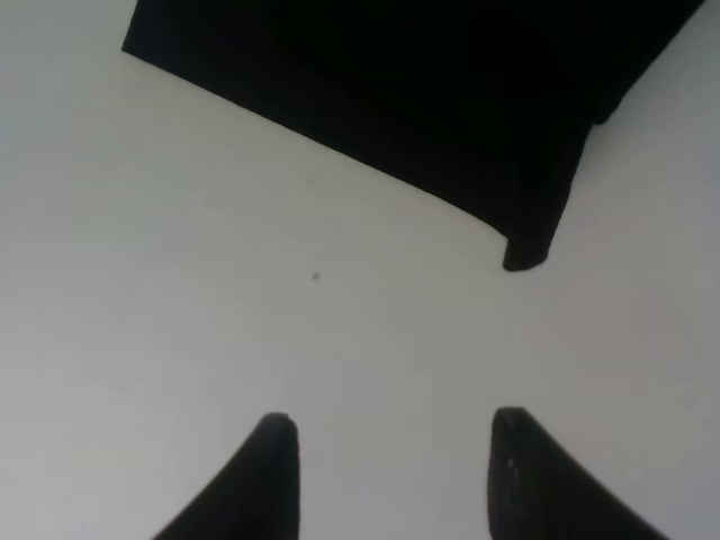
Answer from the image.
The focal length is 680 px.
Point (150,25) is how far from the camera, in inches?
Around 8.3in.
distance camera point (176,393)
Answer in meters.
Roughly 0.244m from the viewpoint.
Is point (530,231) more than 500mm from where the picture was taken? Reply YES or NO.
NO.
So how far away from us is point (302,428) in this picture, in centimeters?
Maybe 24.7cm.
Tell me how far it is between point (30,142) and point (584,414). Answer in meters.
Best guess: 0.208m.
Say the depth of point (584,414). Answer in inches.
Roughly 9.6in.
